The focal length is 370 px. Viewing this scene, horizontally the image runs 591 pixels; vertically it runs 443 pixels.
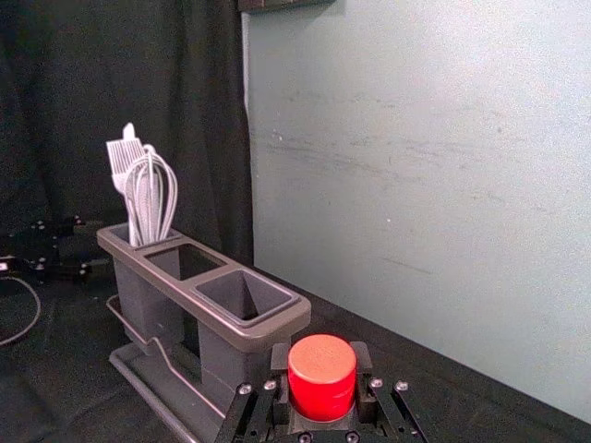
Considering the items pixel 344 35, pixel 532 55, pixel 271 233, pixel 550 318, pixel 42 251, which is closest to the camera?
pixel 42 251

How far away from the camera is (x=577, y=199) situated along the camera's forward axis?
0.562 metres

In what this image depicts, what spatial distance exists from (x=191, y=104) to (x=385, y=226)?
56.4 centimetres

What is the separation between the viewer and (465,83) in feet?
2.043

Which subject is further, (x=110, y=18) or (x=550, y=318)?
(x=110, y=18)

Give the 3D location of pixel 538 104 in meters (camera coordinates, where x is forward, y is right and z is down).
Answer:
(0.563, 0.381, -0.184)

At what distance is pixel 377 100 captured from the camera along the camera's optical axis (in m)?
0.733

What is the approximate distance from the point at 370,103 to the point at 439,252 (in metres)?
0.332

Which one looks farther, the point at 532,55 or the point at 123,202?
the point at 123,202

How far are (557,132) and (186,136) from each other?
0.790 metres

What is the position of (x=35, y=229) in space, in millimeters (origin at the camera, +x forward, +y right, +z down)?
(439, -316, 8)

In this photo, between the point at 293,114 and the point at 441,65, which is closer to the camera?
the point at 441,65

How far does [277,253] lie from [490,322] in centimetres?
55.9

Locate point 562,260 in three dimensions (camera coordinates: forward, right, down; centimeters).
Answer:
(59.4, 44.2, 6.3)

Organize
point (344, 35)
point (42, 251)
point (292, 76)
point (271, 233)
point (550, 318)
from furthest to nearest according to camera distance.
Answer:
point (271, 233) → point (292, 76) → point (344, 35) → point (550, 318) → point (42, 251)

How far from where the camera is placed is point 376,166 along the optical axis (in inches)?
30.45

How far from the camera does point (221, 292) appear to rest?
282 mm

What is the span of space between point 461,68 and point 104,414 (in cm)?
70.6

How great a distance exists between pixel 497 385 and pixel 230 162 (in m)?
0.783

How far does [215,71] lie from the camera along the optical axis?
910 mm

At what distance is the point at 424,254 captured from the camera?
0.750m

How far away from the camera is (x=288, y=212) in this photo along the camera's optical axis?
3.190ft

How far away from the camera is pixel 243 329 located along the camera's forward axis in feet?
0.729
